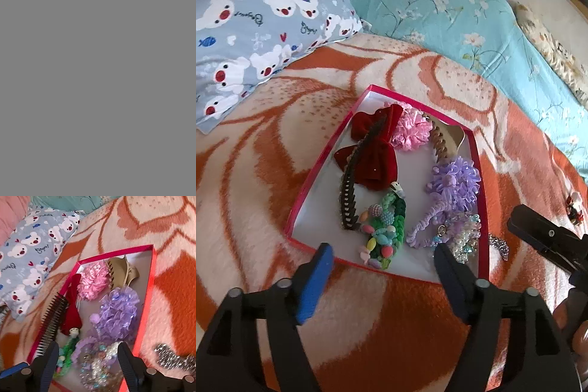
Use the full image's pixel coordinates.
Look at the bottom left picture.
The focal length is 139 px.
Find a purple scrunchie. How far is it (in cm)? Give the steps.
Position in the image: (119, 312)
Opposite edges: (100, 341), (134, 289)
Apparent size = sqrt((134 - 100)**2 + (341 - 289)**2) = 62 px
Actual size ~ 8.7 cm
Distance = focal length * actual size / apparent size = 139 * 8.7 / 62 = 19.5 cm
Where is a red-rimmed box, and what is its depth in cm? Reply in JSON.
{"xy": [148, 290], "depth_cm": 18.2}
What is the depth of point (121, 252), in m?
0.279
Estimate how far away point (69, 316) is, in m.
0.260
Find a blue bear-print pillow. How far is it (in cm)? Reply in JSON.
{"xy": [25, 260], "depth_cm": 44.8}
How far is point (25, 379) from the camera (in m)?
0.068
